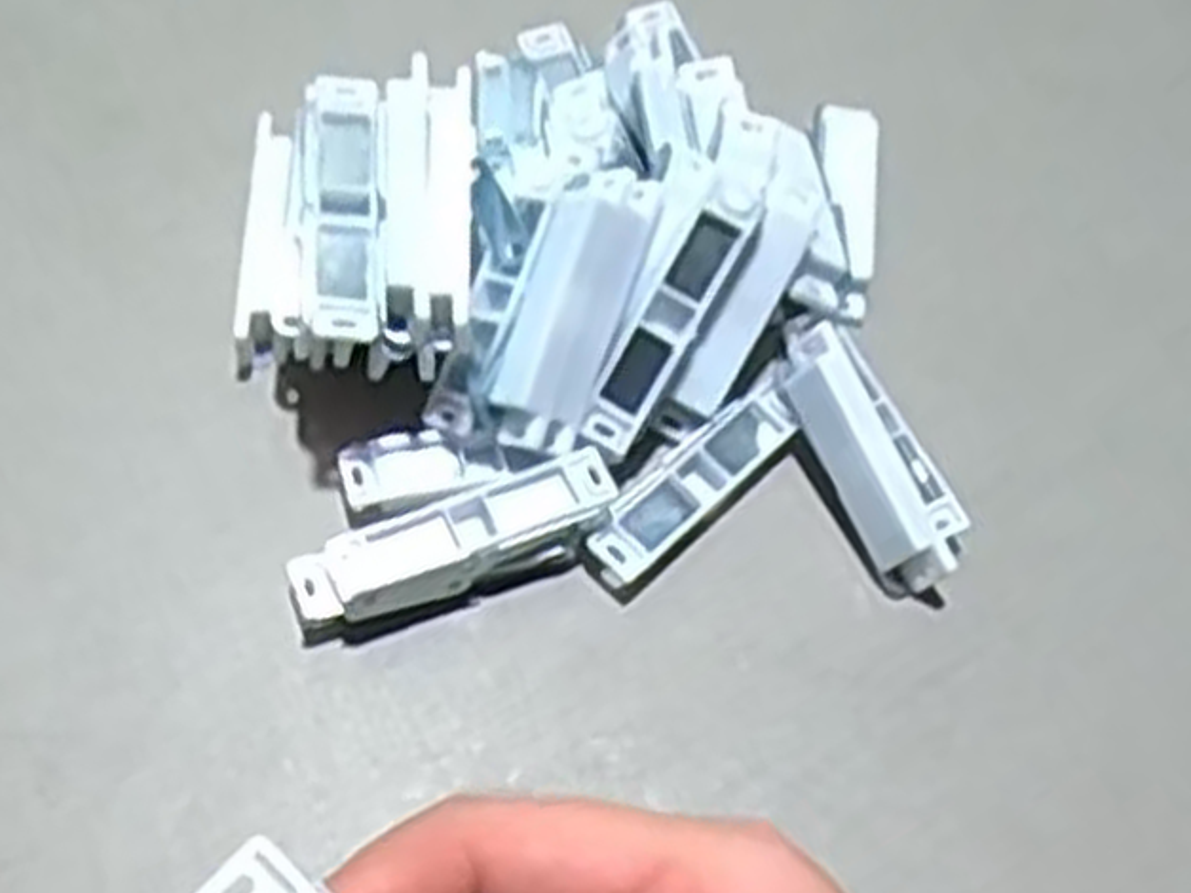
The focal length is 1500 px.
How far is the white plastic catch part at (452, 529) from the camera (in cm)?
50.2
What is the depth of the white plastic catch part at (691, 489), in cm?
52.0
